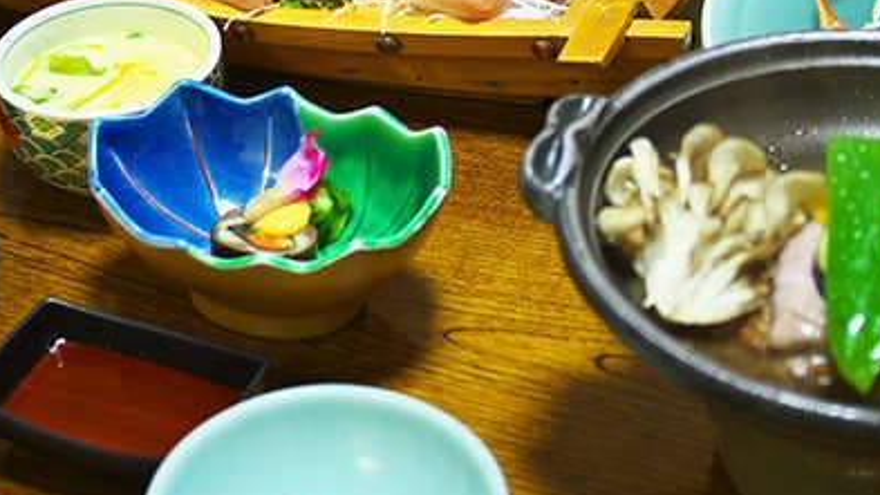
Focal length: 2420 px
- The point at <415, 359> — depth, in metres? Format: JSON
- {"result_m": 0.926}
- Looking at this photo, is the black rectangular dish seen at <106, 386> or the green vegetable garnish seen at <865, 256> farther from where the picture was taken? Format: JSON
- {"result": "black rectangular dish"}
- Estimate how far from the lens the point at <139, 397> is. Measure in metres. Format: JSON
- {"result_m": 0.906}
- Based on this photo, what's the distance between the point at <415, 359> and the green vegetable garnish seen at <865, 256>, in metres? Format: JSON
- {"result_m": 0.205}
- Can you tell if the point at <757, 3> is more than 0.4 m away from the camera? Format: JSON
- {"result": true}
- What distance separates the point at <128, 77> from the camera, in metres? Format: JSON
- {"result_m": 1.039}
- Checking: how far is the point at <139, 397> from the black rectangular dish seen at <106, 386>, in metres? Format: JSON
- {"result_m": 0.014}
